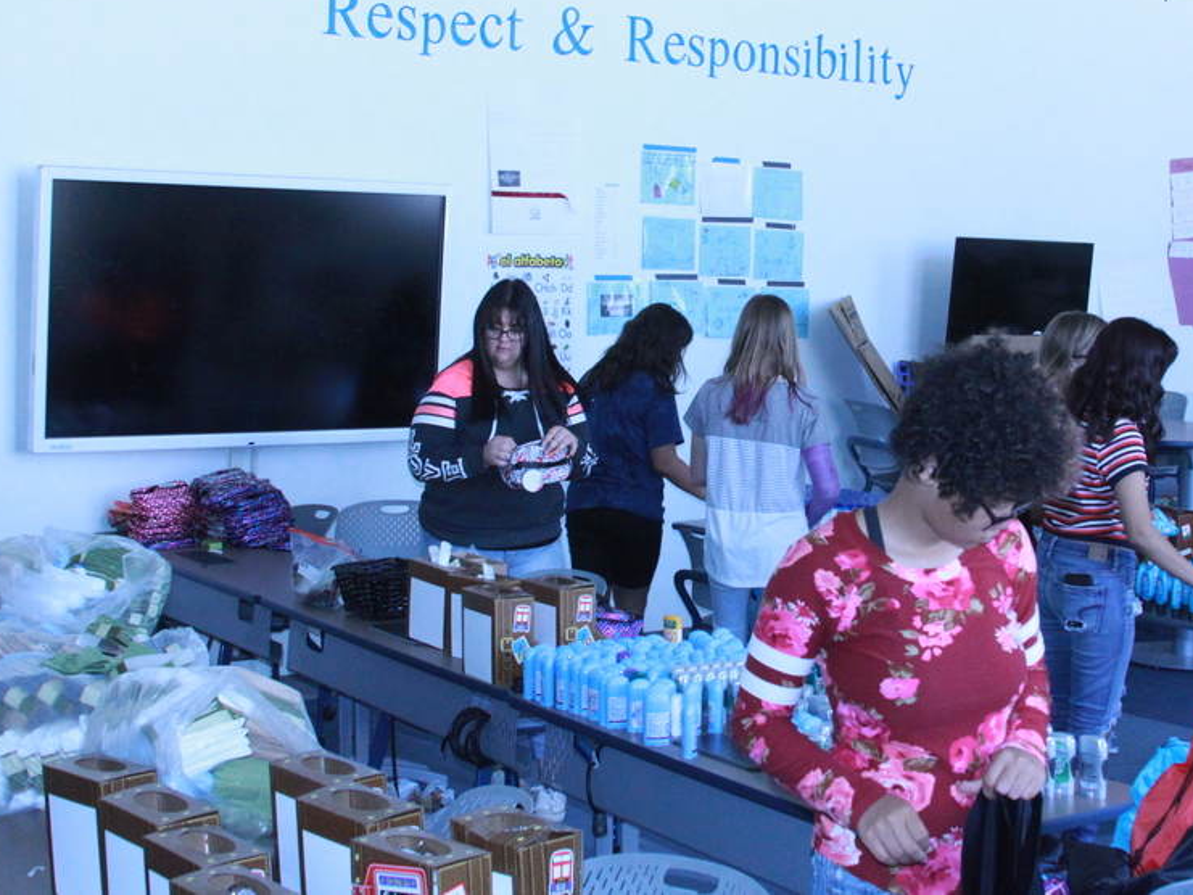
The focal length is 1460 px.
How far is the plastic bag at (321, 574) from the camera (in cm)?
382.8
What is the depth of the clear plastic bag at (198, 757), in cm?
238.5
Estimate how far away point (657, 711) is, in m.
2.693
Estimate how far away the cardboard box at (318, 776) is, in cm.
198.0
